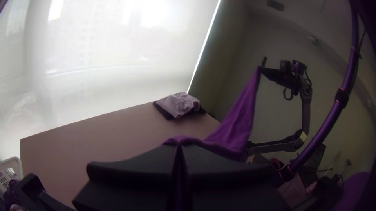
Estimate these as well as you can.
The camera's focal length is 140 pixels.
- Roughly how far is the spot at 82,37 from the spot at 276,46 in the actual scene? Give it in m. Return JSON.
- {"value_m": 2.137}
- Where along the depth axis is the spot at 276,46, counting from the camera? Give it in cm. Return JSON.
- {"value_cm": 138.3}
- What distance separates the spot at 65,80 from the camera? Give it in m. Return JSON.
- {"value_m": 0.506}
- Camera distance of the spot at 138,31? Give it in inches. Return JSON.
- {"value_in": 27.1}
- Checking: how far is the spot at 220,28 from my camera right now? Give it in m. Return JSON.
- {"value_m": 1.247}
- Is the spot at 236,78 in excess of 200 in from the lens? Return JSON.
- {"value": false}
